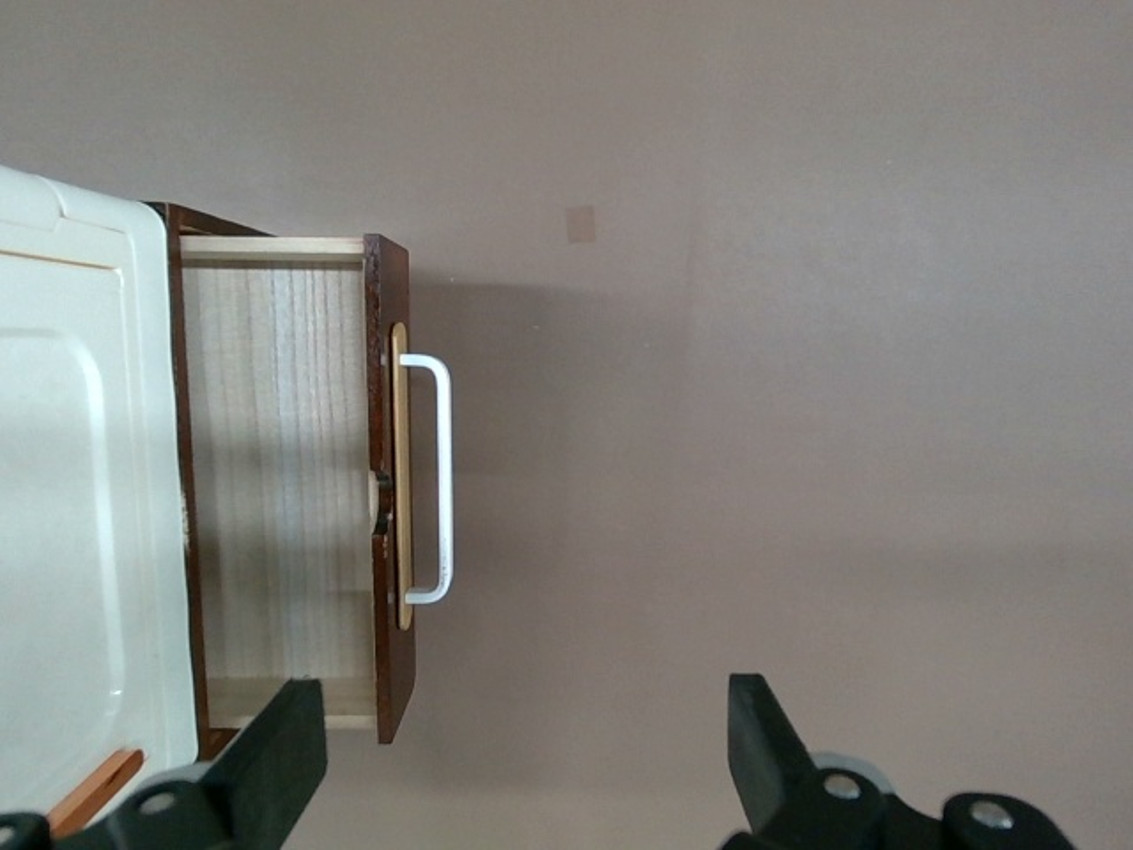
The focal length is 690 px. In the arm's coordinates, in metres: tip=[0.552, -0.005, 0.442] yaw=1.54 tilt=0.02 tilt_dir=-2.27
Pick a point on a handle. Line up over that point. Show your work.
Handle: pixel (445, 480)
Spot straight below the gripper: (563, 417)
Gap right in the image ≈ -0.082 m
Gap up in the image ≈ -0.029 m
Image right, in the arm's axes = (cos(yaw), sin(yaw)) = (cos(1.54), sin(1.54)) = (0.031, 1.000)
Image up, in the arm's axes = (-sin(yaw), cos(yaw)) = (-1.000, 0.031)
Move = gap right * image right + gap up * image up = -0.082 * (0.031, 1.000) + (-0.029) * (-1.000, 0.031) = (0.026, -0.083) m
Target = tip + move = (0.552, -0.005) + (0.026, -0.083) = (0.578, -0.088) m
Distance to move = sqrt(0.026^2 + (-0.083)^2) = 0.087 m
Lined up before the move (within 0.02 m)? 0.087 >= 0.02, so no
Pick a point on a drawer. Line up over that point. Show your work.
Drawer: pixel (285, 487)
Spot straight below the gripper: (563, 417)
Gap right in the image ≈ -0.182 m
Gap up in the image ≈ -0.027 m
Image right, in the arm's axes = (cos(yaw), sin(yaw)) = (cos(1.54), sin(1.54)) = (0.031, 1.000)
Image up, in the arm's axes = (-sin(yaw), cos(yaw)) = (-1.000, 0.031)
Move = gap right * image right + gap up * image up = -0.182 * (0.031, 1.000) + (-0.027) * (-1.000, 0.031) = (0.021, -0.183) m
Target = tip + move = (0.552, -0.005) + (0.021, -0.183) = (0.573, -0.188) m
Distance to move = sqrt(0.021^2 + (-0.183)^2) = 0.184 m
Lined up before the move (within 0.02 m)? 0.184 >= 0.02, so no
